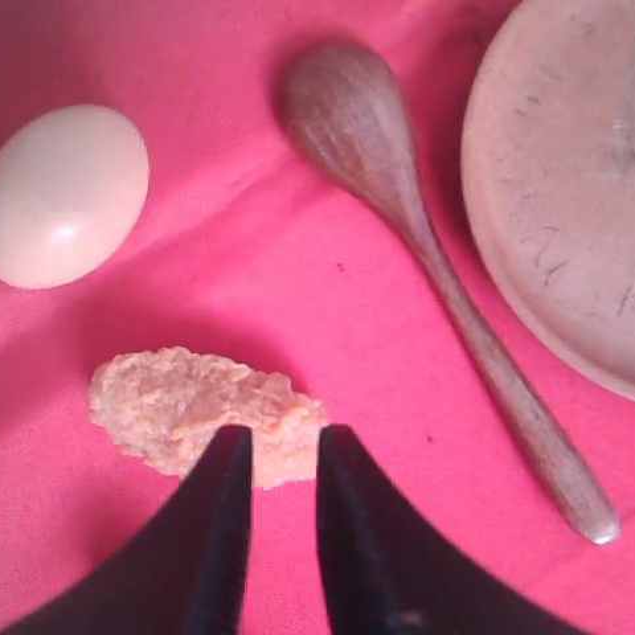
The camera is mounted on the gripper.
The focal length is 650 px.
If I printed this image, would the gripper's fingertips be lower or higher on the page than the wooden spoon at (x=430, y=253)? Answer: Lower.
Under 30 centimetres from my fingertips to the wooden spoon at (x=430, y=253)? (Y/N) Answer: Y.
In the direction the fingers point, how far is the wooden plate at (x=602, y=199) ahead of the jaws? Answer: 10.1 centimetres.
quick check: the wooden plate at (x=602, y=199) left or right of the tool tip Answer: Right.
